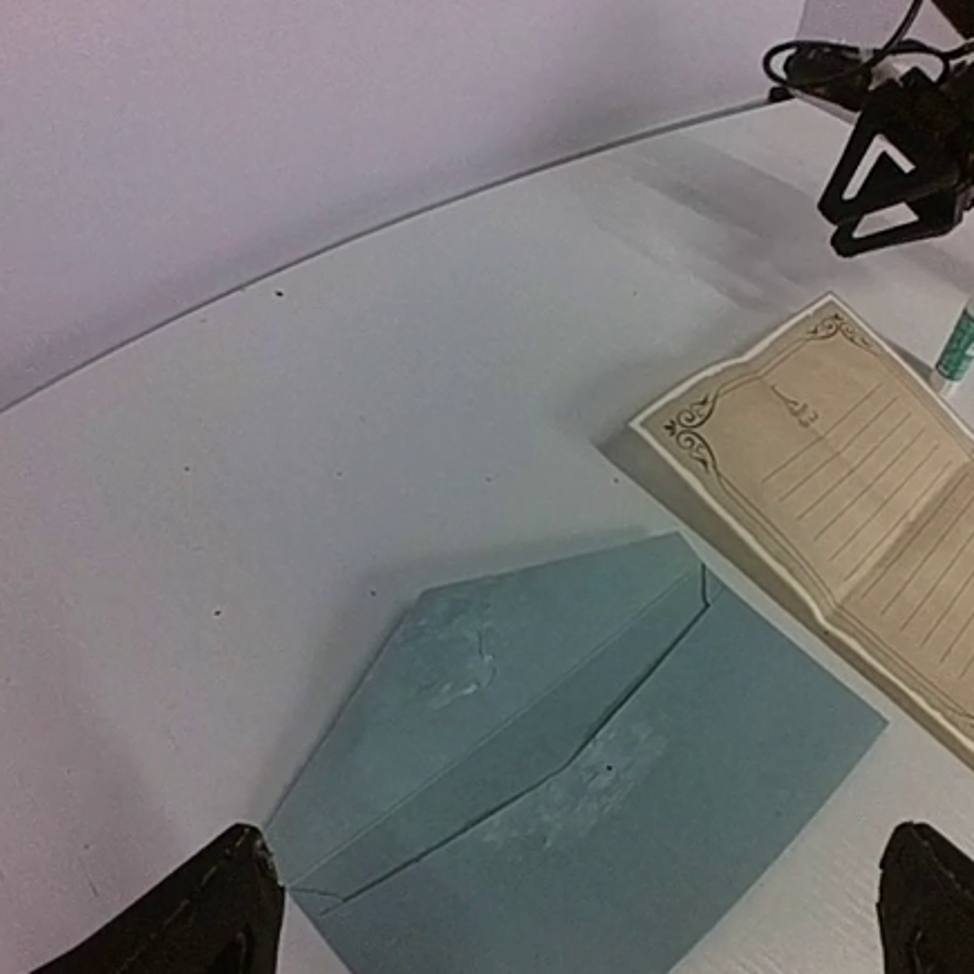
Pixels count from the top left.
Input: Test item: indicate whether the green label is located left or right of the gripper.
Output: right
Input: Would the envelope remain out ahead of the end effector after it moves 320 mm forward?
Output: No.
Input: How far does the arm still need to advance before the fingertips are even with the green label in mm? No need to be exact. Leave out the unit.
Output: 356
